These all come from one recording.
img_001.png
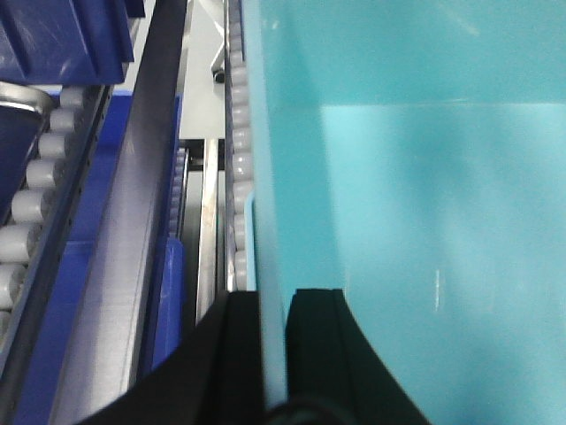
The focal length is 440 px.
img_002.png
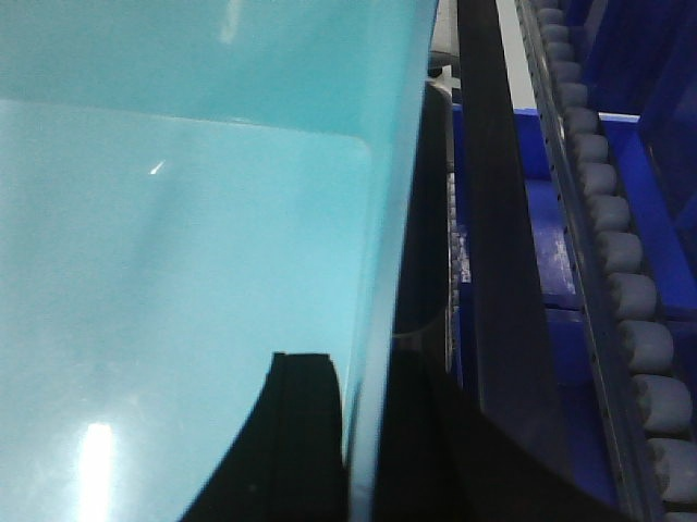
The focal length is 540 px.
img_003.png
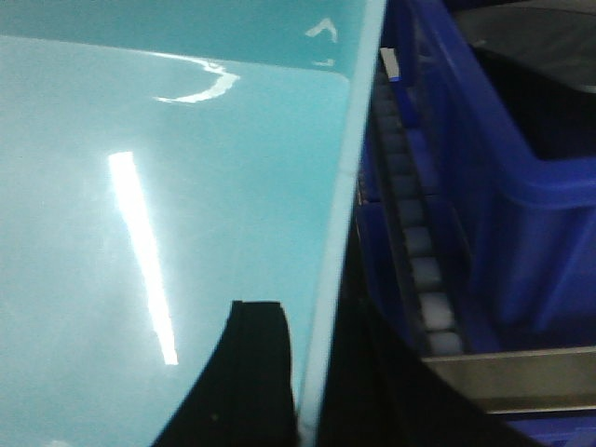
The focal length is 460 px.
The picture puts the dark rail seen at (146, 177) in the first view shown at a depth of 14.2 in.
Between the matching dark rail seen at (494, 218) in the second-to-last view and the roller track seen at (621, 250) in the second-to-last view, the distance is 4.0 in.
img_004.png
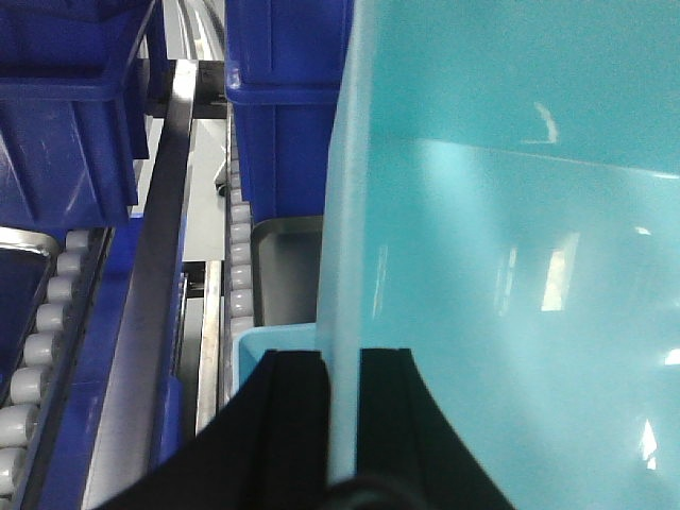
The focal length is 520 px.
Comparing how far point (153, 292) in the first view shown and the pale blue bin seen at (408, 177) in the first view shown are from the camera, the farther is point (153, 292) in the first view shown.
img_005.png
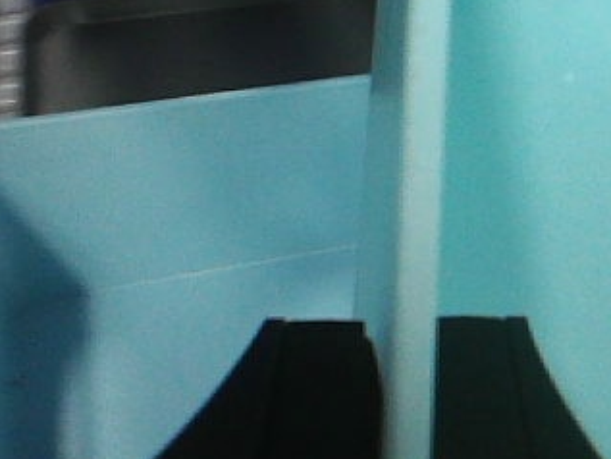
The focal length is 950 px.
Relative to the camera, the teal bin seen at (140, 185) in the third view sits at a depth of 8.1 in.
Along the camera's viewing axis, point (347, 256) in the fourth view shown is 4.5 in out.
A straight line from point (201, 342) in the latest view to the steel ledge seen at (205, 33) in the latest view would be 10.1 in long.
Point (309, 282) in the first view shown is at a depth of 8.2 in.
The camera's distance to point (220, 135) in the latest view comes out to 15.0 in.
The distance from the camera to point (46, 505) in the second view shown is 7.6 in.
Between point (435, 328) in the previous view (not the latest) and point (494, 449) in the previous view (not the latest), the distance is 2.1 in.
